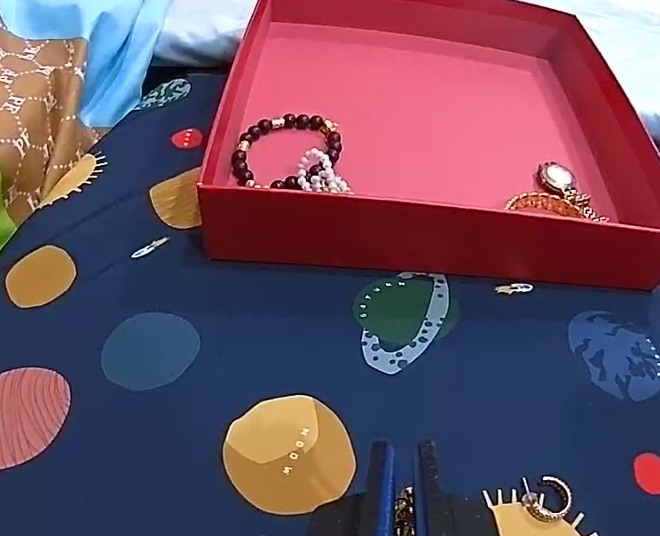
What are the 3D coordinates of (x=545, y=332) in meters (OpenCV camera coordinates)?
(0.097, 0.028, 0.233)

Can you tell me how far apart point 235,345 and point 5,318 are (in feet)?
0.36

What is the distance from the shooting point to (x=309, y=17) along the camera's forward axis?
0.39 meters

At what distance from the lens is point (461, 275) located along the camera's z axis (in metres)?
0.26

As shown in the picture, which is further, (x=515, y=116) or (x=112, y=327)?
(x=515, y=116)

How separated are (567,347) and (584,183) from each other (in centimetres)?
13.7

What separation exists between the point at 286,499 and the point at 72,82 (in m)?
0.29

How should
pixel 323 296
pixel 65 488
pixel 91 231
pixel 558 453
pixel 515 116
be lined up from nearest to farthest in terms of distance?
pixel 65 488, pixel 558 453, pixel 323 296, pixel 91 231, pixel 515 116

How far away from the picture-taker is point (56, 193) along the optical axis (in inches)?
11.33

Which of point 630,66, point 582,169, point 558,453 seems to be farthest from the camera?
point 630,66

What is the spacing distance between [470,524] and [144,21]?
1.373 ft

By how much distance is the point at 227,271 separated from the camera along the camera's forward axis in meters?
0.24

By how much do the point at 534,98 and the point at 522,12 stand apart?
7.5 cm

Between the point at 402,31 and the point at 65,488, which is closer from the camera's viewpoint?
the point at 65,488

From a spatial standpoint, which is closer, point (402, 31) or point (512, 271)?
point (512, 271)

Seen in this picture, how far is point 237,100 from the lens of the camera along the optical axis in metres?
0.29

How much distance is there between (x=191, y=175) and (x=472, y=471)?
0.21m

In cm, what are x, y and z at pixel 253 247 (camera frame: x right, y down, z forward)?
(-3.4, -1.0, 24.2)

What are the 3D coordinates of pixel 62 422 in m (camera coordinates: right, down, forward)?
(-0.101, 0.054, 0.180)

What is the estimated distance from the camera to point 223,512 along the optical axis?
0.534ft

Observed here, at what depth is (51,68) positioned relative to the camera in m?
0.32

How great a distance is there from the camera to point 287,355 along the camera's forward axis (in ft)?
0.70

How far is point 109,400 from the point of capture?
19.0 cm
